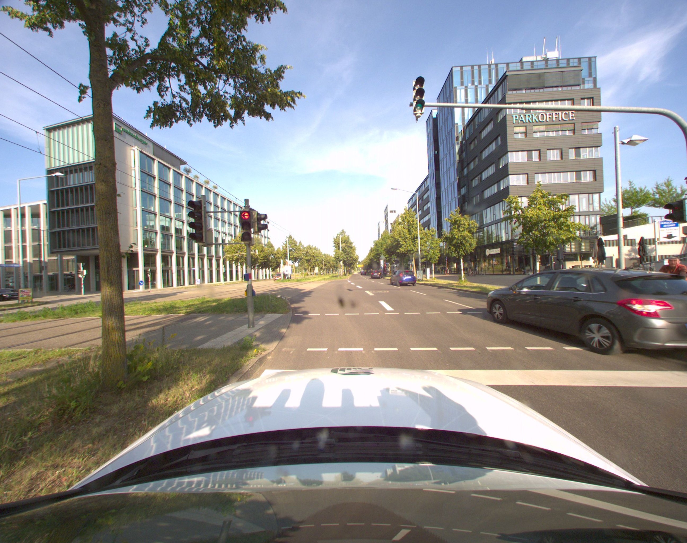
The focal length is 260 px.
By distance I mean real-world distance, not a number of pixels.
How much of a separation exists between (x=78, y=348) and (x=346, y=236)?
56.0m

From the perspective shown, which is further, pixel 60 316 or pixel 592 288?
pixel 60 316

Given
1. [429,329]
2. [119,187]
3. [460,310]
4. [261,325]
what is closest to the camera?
[119,187]

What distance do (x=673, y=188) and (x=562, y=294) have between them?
59.7 meters

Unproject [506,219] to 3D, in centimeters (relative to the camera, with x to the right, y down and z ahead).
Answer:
(840, -264, 1367)

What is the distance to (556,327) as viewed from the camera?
17.5 feet

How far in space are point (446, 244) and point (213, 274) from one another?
63.5 meters

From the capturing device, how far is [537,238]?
12079 mm

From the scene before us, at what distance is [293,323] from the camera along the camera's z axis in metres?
7.54

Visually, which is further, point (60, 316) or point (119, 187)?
point (60, 316)

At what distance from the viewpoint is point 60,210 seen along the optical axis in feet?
143

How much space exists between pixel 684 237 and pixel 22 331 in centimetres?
6374

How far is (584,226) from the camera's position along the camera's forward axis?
1185cm

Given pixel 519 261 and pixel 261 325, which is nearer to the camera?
pixel 261 325

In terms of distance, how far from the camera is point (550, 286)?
5.68 metres

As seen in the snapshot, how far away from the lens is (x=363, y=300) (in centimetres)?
1264

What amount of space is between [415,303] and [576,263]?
37.6m

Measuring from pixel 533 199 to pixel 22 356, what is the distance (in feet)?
57.0

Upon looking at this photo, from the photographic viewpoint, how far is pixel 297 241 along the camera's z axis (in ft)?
196

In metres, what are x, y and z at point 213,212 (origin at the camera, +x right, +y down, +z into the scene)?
(-3.65, -1.54, 6.94)

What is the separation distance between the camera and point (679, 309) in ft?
11.8

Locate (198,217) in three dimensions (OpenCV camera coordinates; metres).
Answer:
(-3.83, -1.33, 6.59)

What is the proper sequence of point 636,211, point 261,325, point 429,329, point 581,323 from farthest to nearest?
point 636,211, point 261,325, point 429,329, point 581,323
